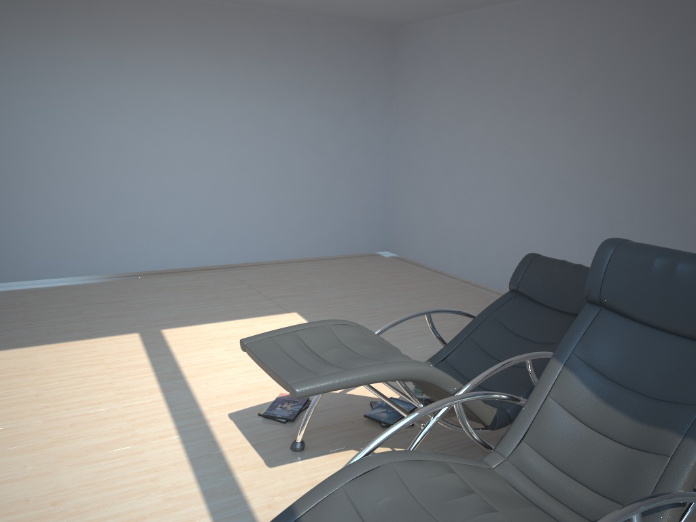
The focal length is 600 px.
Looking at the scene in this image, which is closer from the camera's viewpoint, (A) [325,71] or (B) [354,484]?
(B) [354,484]

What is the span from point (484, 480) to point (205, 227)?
5.30 metres

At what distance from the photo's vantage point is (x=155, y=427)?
11.0 feet

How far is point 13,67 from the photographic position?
18.6 feet

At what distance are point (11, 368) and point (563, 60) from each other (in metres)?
5.12

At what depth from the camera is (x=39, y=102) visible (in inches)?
229

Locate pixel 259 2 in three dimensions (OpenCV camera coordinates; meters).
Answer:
(-0.94, -2.76, 6.42)

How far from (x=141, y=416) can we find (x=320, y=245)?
14.6 feet

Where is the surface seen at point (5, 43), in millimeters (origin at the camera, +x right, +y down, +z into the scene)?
(-3172, -2019, 5587)

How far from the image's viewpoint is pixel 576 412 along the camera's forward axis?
90.8 inches

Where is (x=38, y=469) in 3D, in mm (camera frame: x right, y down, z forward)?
(-1494, 1006, 2910)

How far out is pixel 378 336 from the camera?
10.1 ft

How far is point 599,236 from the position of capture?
5269 millimetres

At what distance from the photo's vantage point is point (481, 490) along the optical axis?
6.91ft

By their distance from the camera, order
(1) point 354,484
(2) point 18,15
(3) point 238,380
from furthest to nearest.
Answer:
(2) point 18,15 > (3) point 238,380 > (1) point 354,484

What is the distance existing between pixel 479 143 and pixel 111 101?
385 centimetres

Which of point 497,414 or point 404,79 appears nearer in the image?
point 497,414

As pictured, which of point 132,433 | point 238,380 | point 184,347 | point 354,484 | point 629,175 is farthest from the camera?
point 629,175

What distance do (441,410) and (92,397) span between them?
2.26m

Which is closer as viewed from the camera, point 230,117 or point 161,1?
point 161,1

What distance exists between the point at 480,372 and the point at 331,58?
5.10 metres

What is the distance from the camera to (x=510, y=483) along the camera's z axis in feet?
7.44

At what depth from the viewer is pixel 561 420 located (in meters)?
2.32
